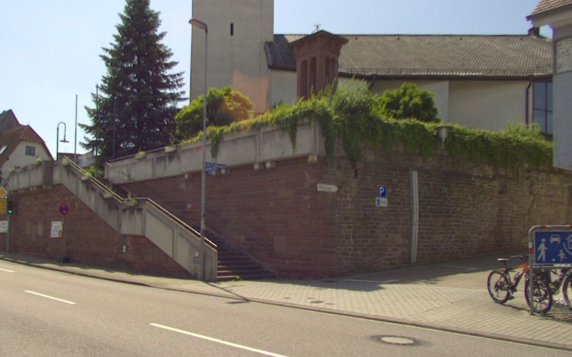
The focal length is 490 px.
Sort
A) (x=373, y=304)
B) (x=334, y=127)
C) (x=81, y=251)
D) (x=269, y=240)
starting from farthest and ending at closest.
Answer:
(x=81, y=251), (x=269, y=240), (x=334, y=127), (x=373, y=304)

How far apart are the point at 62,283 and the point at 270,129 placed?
873 cm

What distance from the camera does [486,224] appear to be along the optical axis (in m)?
22.2

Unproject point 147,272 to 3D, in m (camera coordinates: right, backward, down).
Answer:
(-5.32, -18.44, 3.54)

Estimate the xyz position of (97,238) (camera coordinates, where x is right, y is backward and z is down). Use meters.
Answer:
(-8.64, -21.69, 2.66)

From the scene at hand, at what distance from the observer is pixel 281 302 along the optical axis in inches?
444

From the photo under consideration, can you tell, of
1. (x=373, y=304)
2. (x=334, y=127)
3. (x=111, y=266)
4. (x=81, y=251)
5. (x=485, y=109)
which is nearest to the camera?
(x=373, y=304)

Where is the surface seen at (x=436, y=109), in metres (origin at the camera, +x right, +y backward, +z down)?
(7.59, -27.50, -3.37)

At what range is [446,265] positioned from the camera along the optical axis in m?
19.6

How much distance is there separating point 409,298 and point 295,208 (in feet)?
19.8

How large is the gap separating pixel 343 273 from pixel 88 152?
22560 millimetres

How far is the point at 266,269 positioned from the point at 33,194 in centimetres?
1818

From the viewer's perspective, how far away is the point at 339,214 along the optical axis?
1702cm

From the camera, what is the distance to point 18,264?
23.6 meters

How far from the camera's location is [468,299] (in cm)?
1151

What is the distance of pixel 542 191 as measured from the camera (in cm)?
2523

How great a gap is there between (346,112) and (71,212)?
14093 millimetres

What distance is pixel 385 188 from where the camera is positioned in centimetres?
1862

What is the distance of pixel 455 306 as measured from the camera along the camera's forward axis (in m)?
10.6

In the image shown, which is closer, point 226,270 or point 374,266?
point 226,270

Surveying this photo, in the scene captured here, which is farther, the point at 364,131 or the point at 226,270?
the point at 364,131

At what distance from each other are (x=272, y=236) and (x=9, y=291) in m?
8.98

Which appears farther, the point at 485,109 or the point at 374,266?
the point at 485,109
